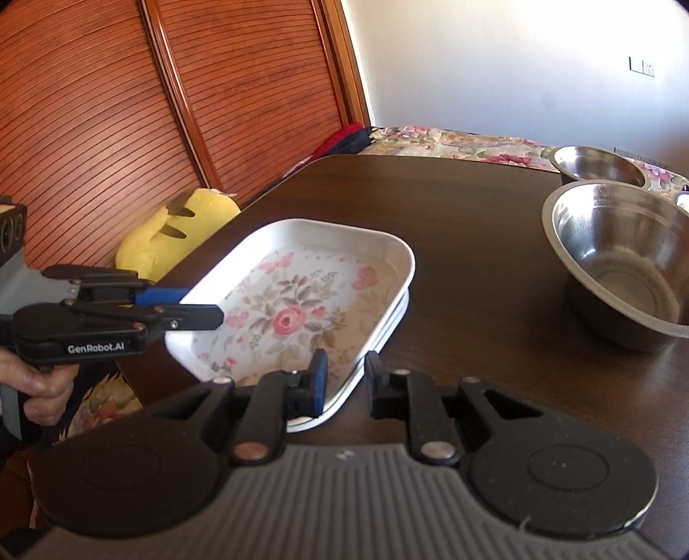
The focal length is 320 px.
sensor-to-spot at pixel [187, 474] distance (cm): 4.6
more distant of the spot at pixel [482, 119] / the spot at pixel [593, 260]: spot at pixel [482, 119]
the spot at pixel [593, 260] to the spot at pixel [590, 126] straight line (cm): 186.6
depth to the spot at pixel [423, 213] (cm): 32.2
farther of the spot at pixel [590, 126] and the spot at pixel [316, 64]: spot at pixel [590, 126]
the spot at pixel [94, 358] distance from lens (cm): 12.9
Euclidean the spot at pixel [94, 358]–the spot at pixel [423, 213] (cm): 31.2
